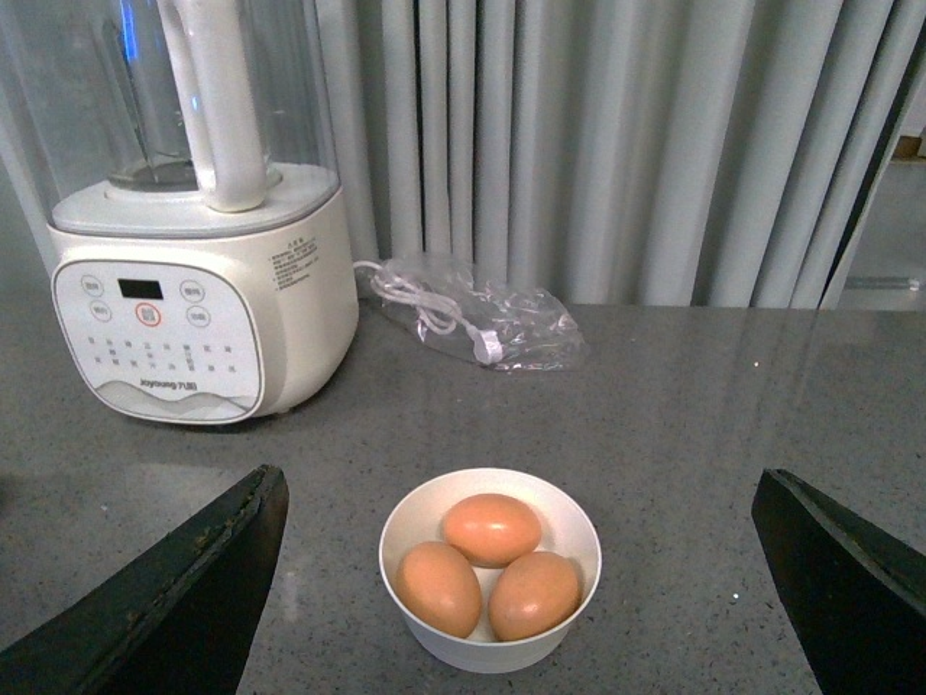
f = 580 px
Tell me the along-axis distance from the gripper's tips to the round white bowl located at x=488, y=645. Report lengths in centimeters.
Close to 8.4 cm.
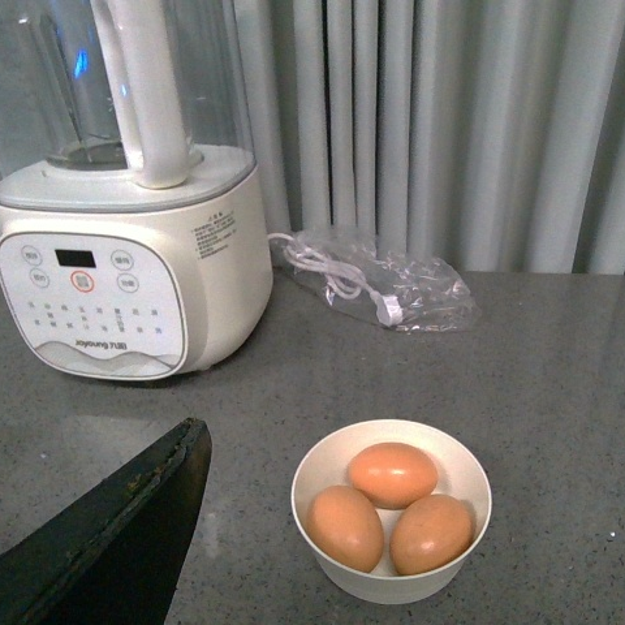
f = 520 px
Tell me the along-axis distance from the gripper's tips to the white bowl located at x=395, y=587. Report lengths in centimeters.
Close to 8.7 cm.
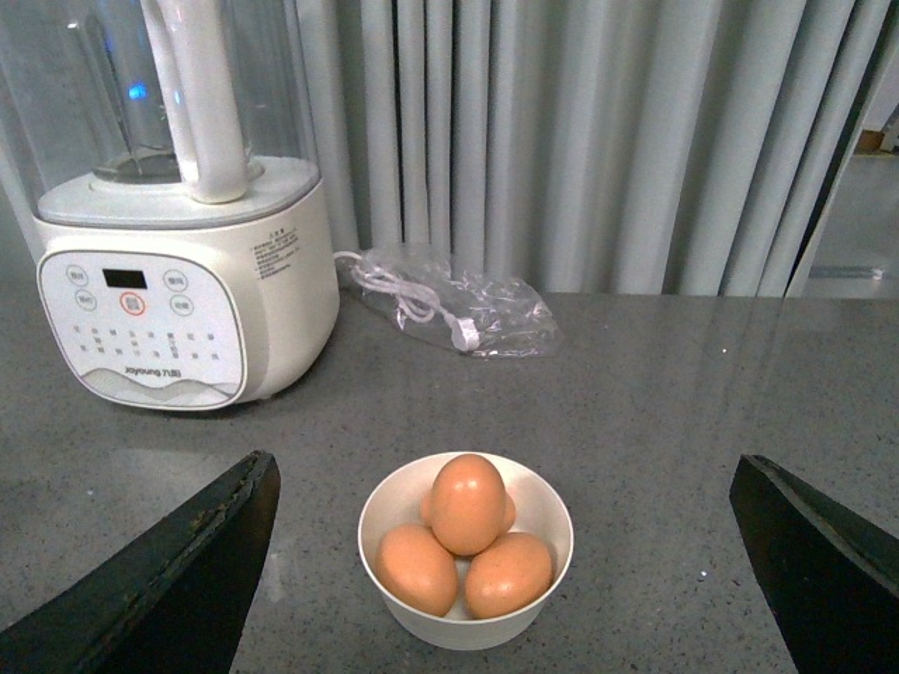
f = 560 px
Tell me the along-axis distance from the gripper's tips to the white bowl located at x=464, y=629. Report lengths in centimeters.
Close to 8.7 cm.
